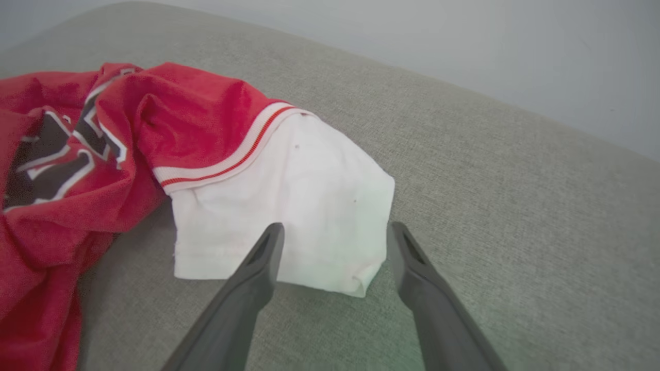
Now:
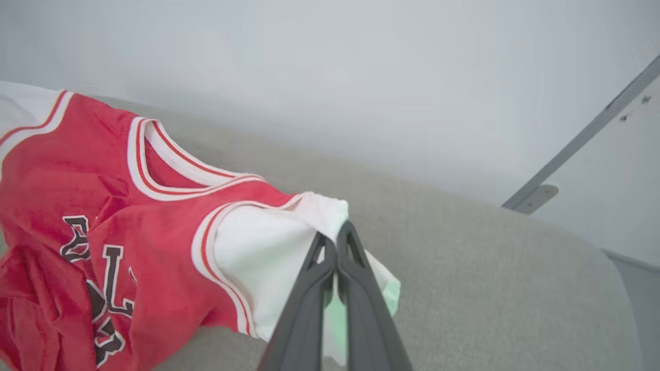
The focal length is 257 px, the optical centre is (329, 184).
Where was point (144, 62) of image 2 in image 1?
out of view
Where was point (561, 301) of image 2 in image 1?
out of view
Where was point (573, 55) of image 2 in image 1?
out of view
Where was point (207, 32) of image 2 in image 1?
out of view
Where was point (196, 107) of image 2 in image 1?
[265, 16]
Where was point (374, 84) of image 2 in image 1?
out of view
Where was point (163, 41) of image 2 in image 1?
out of view
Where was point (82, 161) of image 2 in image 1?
out of view
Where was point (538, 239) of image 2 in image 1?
out of view
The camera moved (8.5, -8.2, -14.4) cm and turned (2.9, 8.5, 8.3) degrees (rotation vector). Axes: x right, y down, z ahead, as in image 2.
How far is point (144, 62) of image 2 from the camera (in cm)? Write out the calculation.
Match in image 1: out of view, so can't triangulate
Depth ≈ 54.1 cm
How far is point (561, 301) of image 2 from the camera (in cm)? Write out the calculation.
Match in image 1: out of view, so can't triangulate
Depth ≈ 32.2 cm
